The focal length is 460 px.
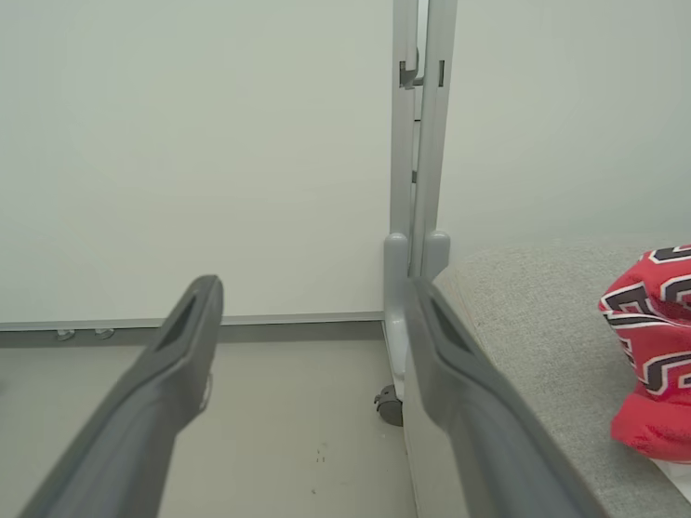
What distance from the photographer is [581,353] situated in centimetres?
34.3

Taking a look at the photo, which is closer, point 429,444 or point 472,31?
point 429,444

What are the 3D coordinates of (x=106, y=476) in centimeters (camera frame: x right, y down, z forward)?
(-3.3, 3.0, 5.9)

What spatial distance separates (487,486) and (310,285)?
74.7 cm

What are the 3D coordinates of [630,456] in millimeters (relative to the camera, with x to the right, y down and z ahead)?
(159, 111, 272)

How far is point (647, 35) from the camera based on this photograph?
0.639 meters

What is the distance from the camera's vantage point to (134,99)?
639 millimetres

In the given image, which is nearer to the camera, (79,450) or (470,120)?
(79,450)

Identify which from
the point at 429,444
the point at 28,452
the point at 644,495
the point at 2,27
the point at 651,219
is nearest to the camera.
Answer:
the point at 644,495

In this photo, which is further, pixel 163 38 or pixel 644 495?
pixel 163 38

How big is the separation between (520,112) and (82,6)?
0.631 meters

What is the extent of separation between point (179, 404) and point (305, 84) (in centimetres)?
63.2

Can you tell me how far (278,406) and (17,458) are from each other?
41.6 cm

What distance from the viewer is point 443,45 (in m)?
0.634

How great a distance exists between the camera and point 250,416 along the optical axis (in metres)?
0.729

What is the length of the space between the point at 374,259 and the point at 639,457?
1.782 ft

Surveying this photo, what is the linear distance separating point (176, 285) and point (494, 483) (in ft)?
2.608

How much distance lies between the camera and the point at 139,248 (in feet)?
2.493

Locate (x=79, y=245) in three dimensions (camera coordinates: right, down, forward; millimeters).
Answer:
(-464, -24, 750)

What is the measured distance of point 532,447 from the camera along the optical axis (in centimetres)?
7.1

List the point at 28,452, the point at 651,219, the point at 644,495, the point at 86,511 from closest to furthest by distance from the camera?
the point at 86,511 → the point at 644,495 → the point at 28,452 → the point at 651,219

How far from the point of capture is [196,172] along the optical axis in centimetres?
69.9

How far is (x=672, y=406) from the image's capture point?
24.9 centimetres
